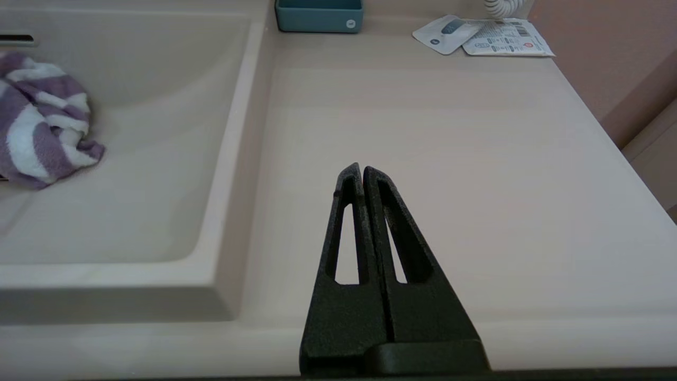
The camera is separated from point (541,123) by 0.373 meters.
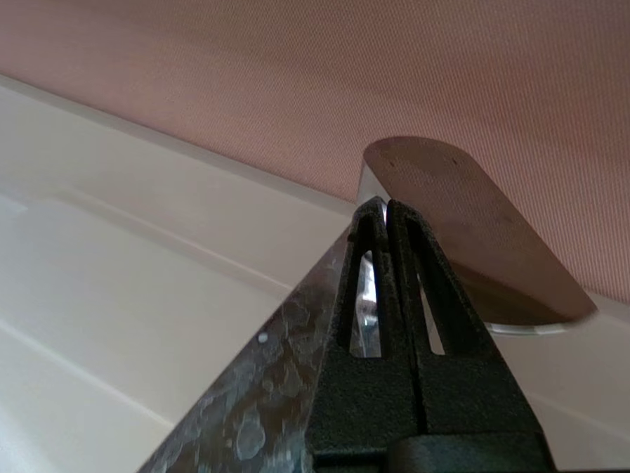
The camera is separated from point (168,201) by 0.340 meters.
